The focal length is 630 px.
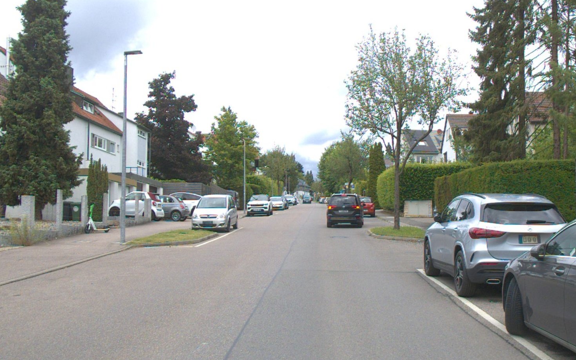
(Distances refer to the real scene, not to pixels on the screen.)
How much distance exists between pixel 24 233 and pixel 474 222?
14.9 m

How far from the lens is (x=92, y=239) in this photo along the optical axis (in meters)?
22.0

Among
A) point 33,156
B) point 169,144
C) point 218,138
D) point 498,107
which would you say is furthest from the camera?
point 218,138

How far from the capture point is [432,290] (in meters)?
10.6

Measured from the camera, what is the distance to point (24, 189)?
80.9 ft

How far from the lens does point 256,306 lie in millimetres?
8977

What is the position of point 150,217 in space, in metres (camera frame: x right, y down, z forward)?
(-7.21, 1.89, 33.65)

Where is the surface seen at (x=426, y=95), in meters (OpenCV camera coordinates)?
(4.96, -2.86, 22.55)

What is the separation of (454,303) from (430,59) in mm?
15310

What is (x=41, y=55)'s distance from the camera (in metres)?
25.7

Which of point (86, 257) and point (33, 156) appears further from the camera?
point (33, 156)

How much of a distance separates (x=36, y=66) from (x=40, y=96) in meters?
1.32

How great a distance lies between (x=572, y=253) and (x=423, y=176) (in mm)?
40710

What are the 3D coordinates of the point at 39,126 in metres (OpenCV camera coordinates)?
(-9.83, -2.03, 25.77)

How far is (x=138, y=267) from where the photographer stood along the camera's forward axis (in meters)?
14.5

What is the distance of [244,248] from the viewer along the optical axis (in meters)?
19.2

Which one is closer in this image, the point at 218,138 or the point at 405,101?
the point at 405,101

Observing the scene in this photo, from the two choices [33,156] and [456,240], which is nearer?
[456,240]

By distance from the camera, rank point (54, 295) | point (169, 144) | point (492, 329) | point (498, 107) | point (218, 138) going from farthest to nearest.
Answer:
1. point (218, 138)
2. point (169, 144)
3. point (498, 107)
4. point (54, 295)
5. point (492, 329)

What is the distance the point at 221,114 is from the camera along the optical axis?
70.7 meters

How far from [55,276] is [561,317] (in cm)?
1068

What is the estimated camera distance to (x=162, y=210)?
3621cm

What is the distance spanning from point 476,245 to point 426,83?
47.2 feet
